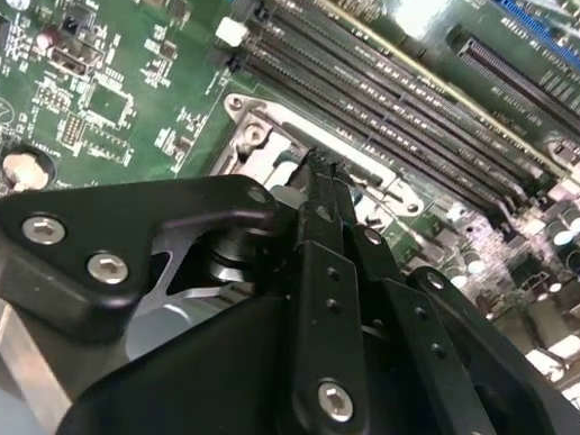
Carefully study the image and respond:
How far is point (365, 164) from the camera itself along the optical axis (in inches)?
7.69

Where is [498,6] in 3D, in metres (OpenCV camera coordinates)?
(0.073, -0.074, 0.154)

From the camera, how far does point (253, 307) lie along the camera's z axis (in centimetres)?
8.4

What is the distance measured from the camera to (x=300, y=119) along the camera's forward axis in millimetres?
183

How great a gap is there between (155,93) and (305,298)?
0.13 meters

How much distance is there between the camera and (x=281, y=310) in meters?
0.09

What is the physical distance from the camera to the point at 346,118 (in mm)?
181

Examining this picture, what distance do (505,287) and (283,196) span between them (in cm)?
16.4

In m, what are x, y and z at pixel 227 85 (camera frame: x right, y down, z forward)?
(-0.025, -0.053, 0.178)

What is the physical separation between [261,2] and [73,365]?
0.13 m

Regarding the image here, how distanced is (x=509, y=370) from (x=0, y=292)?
9.6 cm

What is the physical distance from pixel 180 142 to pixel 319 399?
15.2 centimetres

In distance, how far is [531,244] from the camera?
0.22 meters

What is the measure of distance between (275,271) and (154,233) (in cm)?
3.4

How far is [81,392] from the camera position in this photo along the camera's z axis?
0.06 m

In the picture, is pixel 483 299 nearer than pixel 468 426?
No

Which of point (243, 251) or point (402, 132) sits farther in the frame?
point (402, 132)

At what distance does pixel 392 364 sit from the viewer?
0.277 ft

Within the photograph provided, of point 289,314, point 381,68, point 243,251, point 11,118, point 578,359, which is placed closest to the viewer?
point 289,314

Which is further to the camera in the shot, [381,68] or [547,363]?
[547,363]

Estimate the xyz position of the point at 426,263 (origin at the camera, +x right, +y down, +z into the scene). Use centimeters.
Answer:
(6.7, 2.3, 22.1)

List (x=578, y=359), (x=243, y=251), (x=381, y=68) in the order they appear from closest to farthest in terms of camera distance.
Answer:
(x=243, y=251) < (x=381, y=68) < (x=578, y=359)

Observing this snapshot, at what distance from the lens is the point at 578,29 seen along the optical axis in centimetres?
11.1
